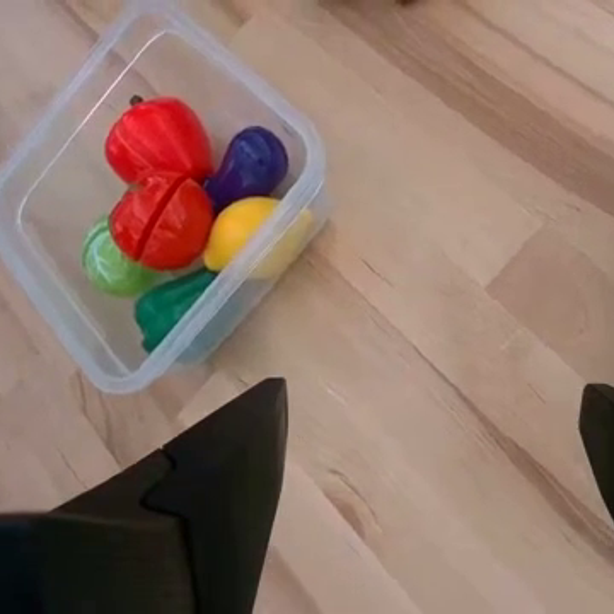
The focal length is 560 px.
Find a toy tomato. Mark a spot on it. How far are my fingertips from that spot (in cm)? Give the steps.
Where the fingertips would meet: at (433, 408), depth: about 10.9 cm
Toy tomato: at (156, 142), depth: about 30.9 cm
Forward = object depth - fingertip depth = 30.9 - 10.9 = 20.0 cm
Right of the fingertips: about -13.6 cm
Down from the fingertips: about -11.4 cm
Distance = sqrt(forward^2 + right^2 + down^2) = sqrt(20.0^2 + (-13.6)^2 + (-11.4)^2) = 26.7 cm
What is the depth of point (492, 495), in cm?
27.5
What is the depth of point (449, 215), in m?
0.305
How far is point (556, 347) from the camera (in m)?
0.277
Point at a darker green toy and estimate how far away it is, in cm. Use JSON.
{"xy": [164, 304], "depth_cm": 29.7}
